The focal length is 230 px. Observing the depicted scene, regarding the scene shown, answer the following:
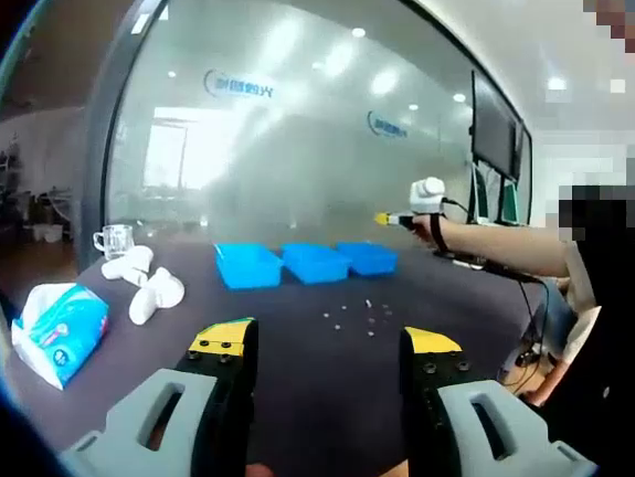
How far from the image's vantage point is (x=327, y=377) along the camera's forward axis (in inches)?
8.84

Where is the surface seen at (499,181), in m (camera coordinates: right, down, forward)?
(1.277, -0.386, 1.247)

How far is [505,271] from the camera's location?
59.7 centimetres

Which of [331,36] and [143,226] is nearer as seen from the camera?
[143,226]

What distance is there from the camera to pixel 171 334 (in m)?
0.249

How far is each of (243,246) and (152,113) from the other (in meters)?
0.510

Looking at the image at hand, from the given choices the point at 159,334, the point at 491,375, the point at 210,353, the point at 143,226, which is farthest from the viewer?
the point at 143,226

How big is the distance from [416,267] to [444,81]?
3.974 feet

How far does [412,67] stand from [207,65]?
0.990m

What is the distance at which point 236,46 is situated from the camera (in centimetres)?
55.5

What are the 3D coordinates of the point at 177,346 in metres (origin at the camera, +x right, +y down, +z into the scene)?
(-0.174, 0.134, 0.229)

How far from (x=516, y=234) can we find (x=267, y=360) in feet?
1.461

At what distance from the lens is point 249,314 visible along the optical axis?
0.343 meters

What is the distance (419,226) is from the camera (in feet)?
1.547

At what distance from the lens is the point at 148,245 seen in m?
0.581

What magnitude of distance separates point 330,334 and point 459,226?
1.057 ft

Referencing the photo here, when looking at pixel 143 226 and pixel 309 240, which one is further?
pixel 309 240

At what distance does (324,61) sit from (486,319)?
0.957m

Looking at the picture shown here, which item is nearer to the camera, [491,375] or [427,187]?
[491,375]

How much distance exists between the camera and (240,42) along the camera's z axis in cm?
55.4

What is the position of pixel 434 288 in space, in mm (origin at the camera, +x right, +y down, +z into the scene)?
(279, 124, 506)

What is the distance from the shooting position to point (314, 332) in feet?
1.028

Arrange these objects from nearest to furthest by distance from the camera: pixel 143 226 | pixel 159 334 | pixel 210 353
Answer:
pixel 210 353 < pixel 159 334 < pixel 143 226
